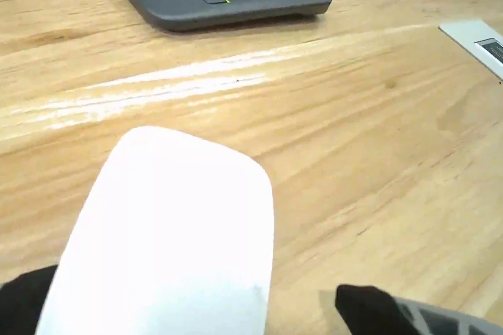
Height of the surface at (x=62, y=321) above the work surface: 0.8 inches
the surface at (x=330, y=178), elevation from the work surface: 0.0 inches
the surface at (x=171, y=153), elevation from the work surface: 0.8 inches
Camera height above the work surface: 4.6 inches
